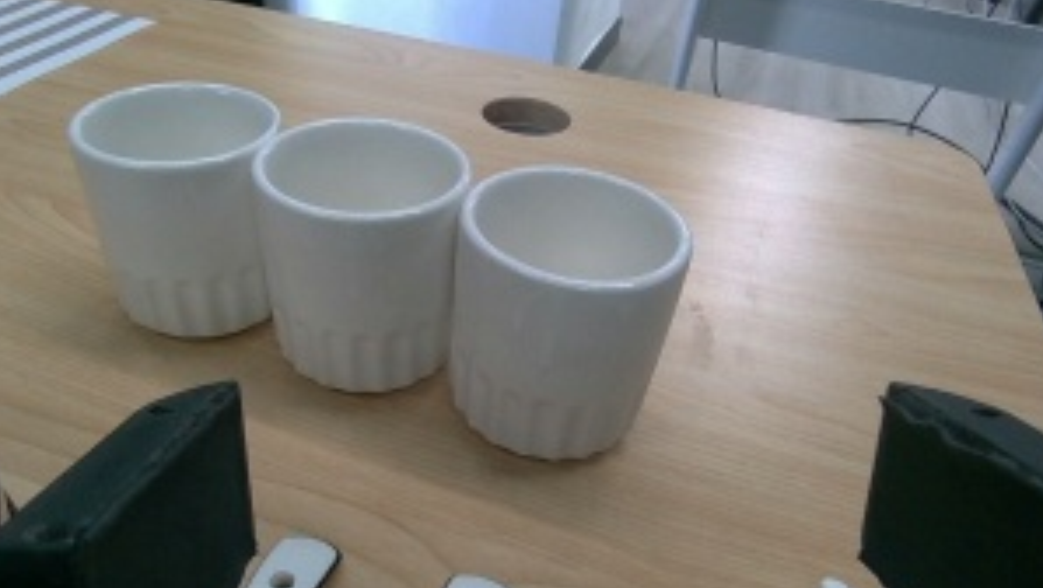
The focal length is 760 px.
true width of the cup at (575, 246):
5.8 centimetres.
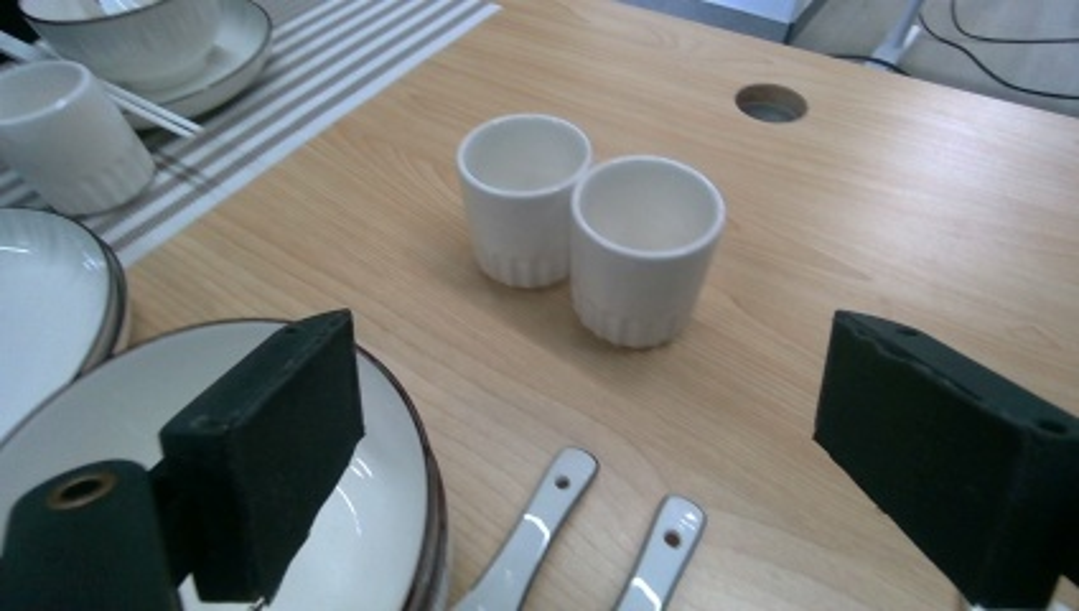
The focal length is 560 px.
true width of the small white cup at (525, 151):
4.9 centimetres.
